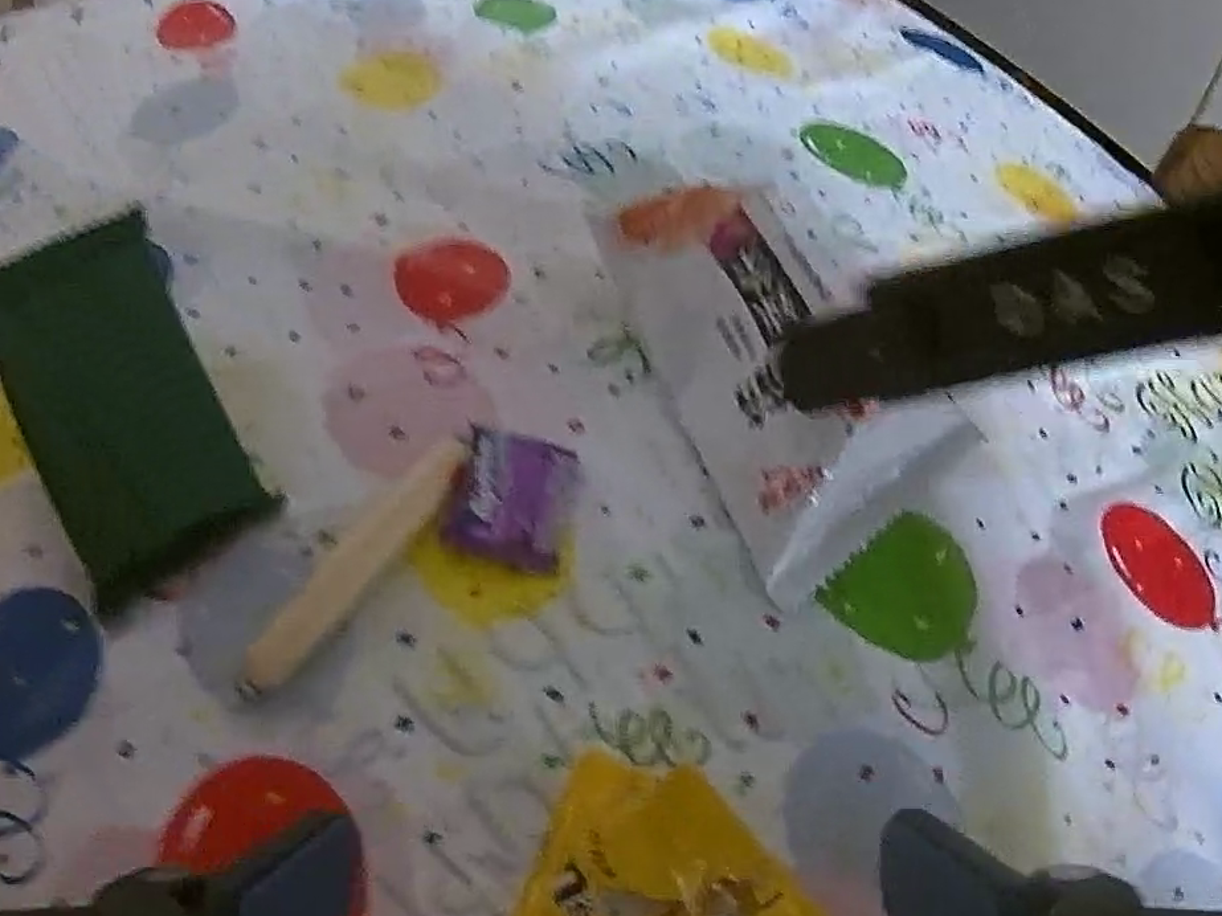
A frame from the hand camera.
Would a camera move just long enough to touch the yellow snack wrapper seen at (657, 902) be too short to touch the small purple candy packet seen at (510, 501)?
yes
Would a line sliding down from the top of the photo reach the yellow snack wrapper before the small purple candy packet seen at (510, 501)?
no
Which fits the blank to make this false, farther from or closer to: 'the yellow snack wrapper is ___ the camera than the small purple candy packet seen at (510, 501)'?
farther from
